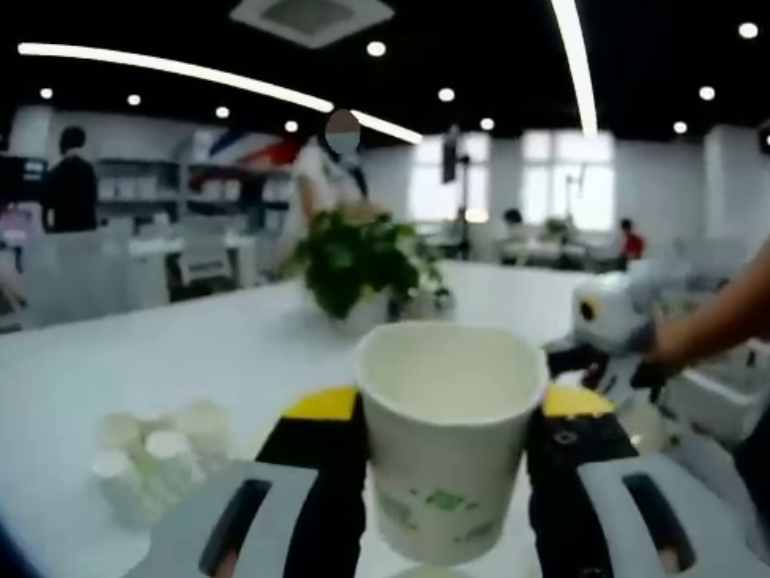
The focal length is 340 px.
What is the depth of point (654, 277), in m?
0.25
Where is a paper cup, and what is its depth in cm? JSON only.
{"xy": [452, 392], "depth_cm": 12.8}
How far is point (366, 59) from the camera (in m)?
3.65
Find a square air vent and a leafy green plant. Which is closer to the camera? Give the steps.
Square air vent: at (303, 5), depth ≈ 176.0 cm
Leafy green plant: at (349, 259), depth ≈ 70.8 cm
Compare the depths: 70.8 < 176.0
Closer: leafy green plant
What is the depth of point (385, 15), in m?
2.00
